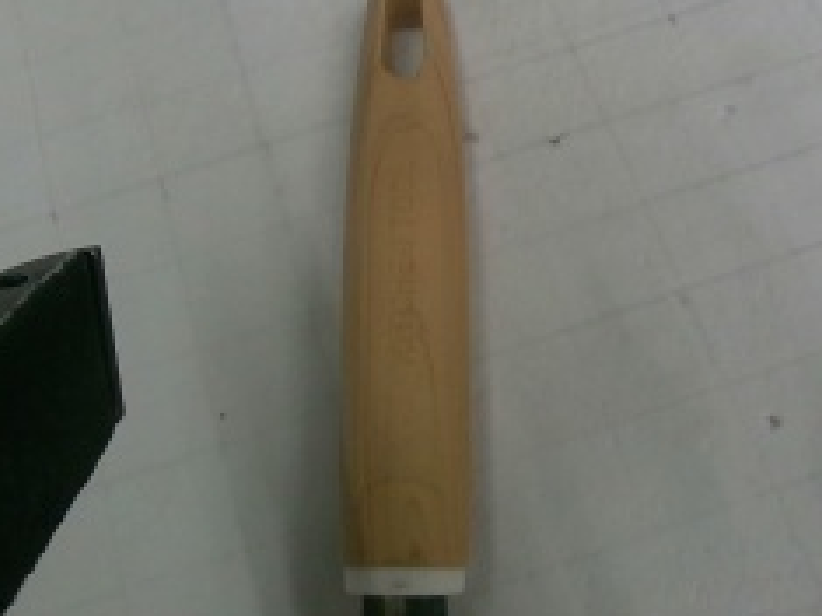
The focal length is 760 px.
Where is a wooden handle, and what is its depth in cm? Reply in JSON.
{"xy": [404, 470], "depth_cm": 12.3}
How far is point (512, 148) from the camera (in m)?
0.16
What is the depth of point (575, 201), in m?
0.16
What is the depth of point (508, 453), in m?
0.14
